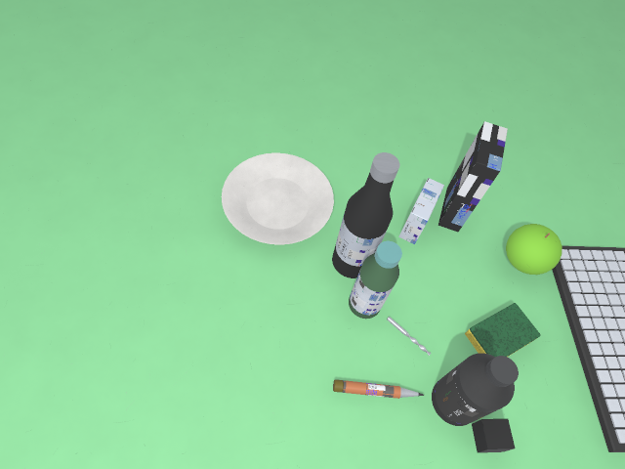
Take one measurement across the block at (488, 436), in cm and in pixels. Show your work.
Actual size ≈ 4.3 cm
Edge pixels: (475, 439), (510, 432)
Size in pixels = sqrt((510 - 475)^2 + (439 - 432)^2) = 36 px
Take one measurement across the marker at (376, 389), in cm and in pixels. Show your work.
Actual size ≈ 11.9 cm
Edge pixels: (333, 385), (423, 394)
Size in pixels = sqrt((423 - 333)^2 + (394 - 385)^2) = 90 px
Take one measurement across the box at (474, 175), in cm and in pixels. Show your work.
Actual size ≈ 17.4 cm
Edge pixels: (446, 227), (502, 127)
Size in pixels = sqrt((502 - 446)^2 + (227 - 127)^2) = 115 px
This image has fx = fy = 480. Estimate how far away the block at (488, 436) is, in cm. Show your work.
Distance from the camera = focal length * actual size / size in pixels = 480 * 4.3 / 36 = 57.3 cm
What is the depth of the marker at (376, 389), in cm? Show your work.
Distance from the camera = focal length * actual size / size in pixels = 480 * 11.9 / 90 = 63.5 cm
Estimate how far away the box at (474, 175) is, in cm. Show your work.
Distance from the camera = focal length * actual size / size in pixels = 480 * 17.4 / 115 = 72.6 cm
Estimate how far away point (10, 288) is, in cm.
65.4
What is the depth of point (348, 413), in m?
0.612
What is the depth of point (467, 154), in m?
0.730
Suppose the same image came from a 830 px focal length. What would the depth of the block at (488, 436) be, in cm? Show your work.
Distance from the camera = focal length * actual size / size in pixels = 830 * 4.3 / 36 = 99.1 cm
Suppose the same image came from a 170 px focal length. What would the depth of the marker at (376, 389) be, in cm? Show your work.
Distance from the camera = focal length * actual size / size in pixels = 170 * 11.9 / 90 = 22.5 cm
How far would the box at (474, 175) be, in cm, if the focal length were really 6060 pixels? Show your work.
Distance from the camera = focal length * actual size / size in pixels = 6060 * 17.4 / 115 = 916.9 cm
